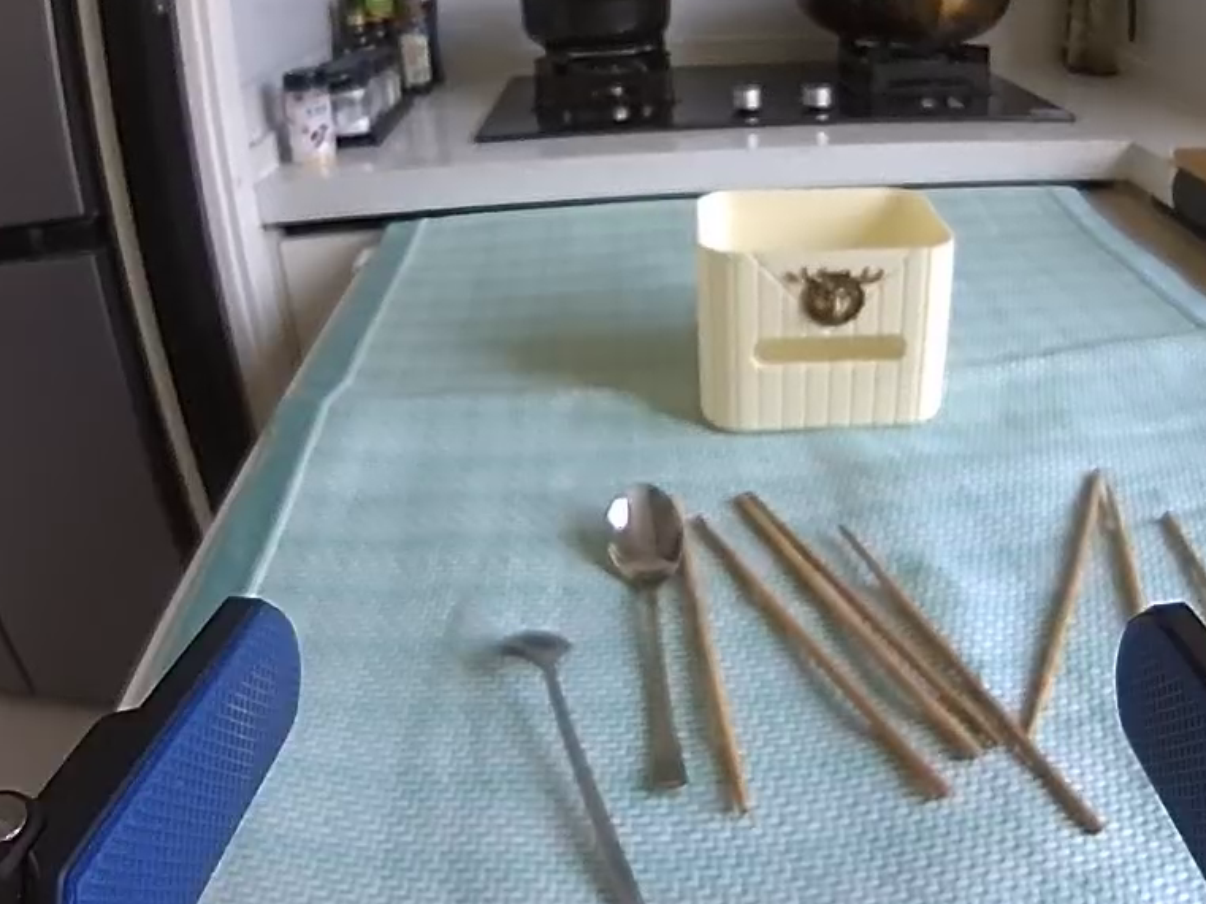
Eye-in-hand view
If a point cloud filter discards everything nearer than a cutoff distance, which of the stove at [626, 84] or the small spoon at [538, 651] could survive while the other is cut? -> The stove.
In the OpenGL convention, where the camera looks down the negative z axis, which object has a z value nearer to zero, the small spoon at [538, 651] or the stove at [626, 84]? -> The small spoon.
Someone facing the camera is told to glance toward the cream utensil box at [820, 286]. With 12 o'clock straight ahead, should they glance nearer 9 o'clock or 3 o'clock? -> 9 o'clock.
